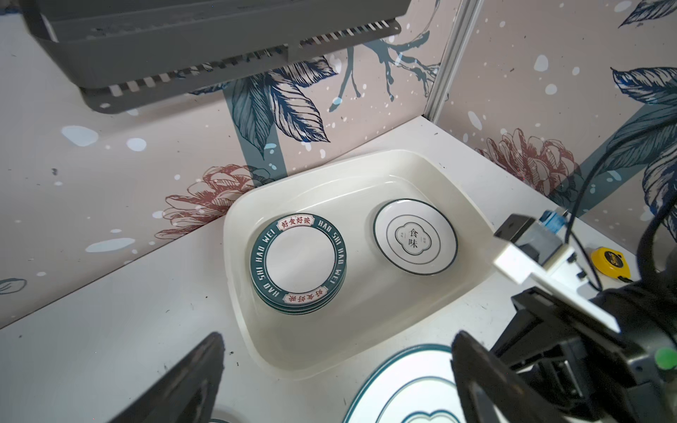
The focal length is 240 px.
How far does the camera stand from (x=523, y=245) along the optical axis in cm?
18.2

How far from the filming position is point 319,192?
55.2 centimetres

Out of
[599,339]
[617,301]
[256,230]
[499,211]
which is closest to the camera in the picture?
[599,339]

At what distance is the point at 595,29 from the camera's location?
1.542 ft

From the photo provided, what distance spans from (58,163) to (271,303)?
35.3 cm

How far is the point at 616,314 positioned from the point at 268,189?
478mm

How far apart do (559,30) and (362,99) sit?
43.8cm

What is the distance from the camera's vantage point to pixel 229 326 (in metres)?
0.41

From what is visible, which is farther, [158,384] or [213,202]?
[213,202]

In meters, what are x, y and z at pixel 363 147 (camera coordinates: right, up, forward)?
(0.077, 0.163, 0.707)

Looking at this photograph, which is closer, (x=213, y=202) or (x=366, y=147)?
(x=213, y=202)

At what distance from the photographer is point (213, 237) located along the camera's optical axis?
0.51m

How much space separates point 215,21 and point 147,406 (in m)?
0.25

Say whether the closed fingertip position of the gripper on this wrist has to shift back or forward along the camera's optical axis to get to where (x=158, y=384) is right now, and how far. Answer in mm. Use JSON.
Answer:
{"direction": "back", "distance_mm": 26}

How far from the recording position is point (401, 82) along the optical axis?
26.93 inches

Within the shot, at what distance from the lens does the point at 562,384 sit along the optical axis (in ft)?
0.61

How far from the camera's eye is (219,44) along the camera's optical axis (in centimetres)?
22.1

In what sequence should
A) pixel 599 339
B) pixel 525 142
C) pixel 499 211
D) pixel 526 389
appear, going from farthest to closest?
pixel 525 142 > pixel 499 211 > pixel 599 339 > pixel 526 389

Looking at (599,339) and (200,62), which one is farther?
(200,62)

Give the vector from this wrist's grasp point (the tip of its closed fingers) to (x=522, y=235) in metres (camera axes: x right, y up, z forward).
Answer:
(0.142, 0.030, 0.088)

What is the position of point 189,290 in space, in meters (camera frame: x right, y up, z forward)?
(-0.274, -0.145, 0.442)

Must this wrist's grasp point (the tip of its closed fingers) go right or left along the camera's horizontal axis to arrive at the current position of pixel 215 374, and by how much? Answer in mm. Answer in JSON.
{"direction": "left", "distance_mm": 45}

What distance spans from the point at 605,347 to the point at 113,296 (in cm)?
64.8

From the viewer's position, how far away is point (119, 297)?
429 mm

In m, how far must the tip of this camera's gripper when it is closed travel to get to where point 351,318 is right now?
0.36

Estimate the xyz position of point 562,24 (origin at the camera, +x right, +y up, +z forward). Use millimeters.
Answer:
(480, 361, 505)

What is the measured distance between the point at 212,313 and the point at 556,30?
882 mm
